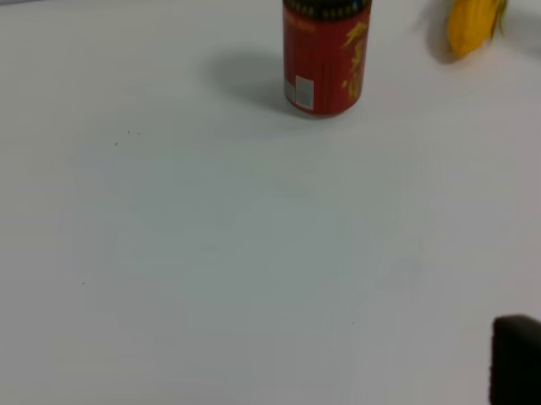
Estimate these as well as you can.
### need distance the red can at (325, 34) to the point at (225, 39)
15.9 centimeters

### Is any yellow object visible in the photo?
Yes, near the top right.

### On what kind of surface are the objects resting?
A plain, pale, flat surface.

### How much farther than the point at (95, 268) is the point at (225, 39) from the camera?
15.1 centimeters

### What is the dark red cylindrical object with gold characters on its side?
It appears to be a can, probably of a beverage.

